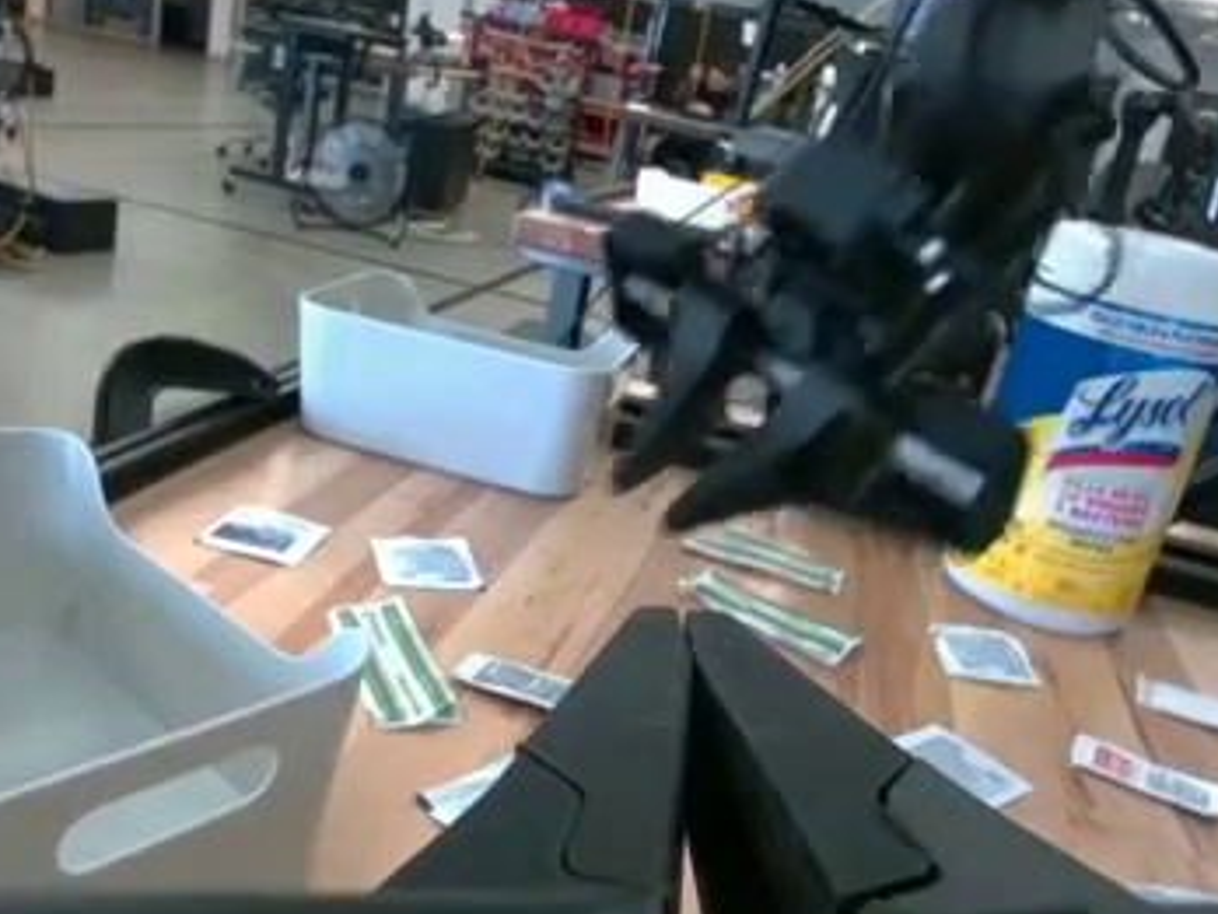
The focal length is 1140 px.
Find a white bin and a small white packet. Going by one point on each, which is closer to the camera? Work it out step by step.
White bin: pixel (470, 400), depth ≈ 66.2 cm
Small white packet: pixel (1195, 796), depth ≈ 48.5 cm
Compare the depths: 48.5 < 66.2
Closer to the camera: small white packet
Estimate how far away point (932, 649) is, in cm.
57.3
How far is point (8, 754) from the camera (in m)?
0.367
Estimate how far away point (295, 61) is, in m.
4.440
